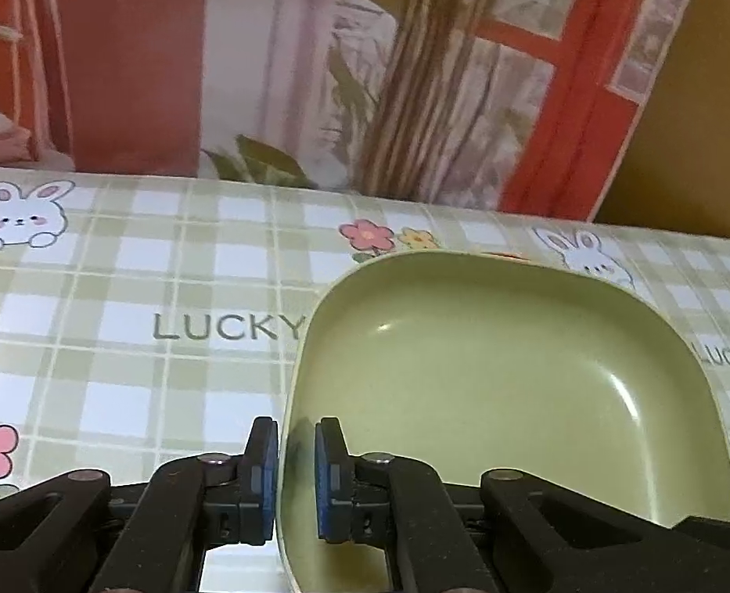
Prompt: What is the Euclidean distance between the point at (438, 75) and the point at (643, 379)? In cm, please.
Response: 33.1 cm

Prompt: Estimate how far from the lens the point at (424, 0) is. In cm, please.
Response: 39.5 cm

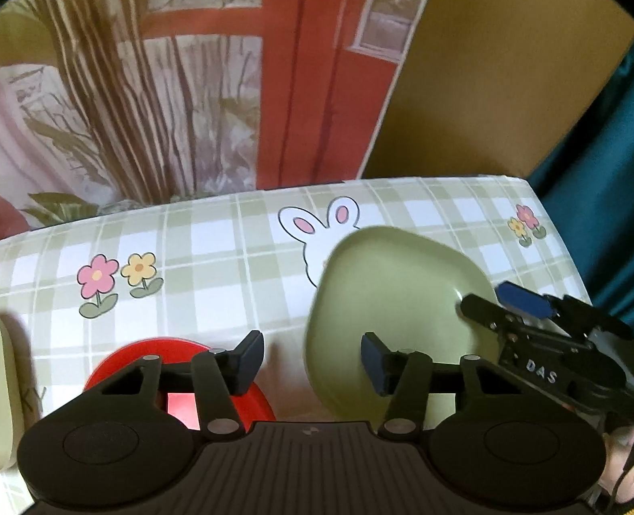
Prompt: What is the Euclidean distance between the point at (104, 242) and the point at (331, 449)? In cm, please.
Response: 25.0 cm

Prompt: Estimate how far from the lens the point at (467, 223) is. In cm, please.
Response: 28.4 cm

